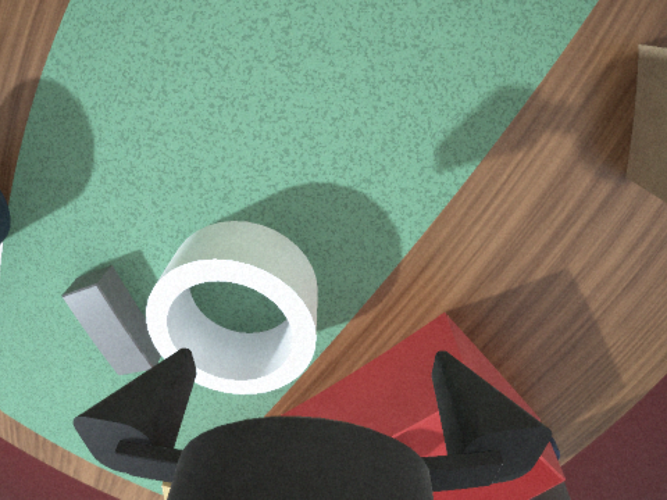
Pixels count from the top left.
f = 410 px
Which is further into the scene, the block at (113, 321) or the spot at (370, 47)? The block at (113, 321), by depth.
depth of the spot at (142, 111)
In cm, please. 21.3 centimetres, roughly.
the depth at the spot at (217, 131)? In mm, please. Around 221 millimetres.
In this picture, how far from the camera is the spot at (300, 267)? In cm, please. It's 24.2 centimetres away.
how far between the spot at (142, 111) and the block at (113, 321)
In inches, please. Just about 5.6 inches.
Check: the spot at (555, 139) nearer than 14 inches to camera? Yes
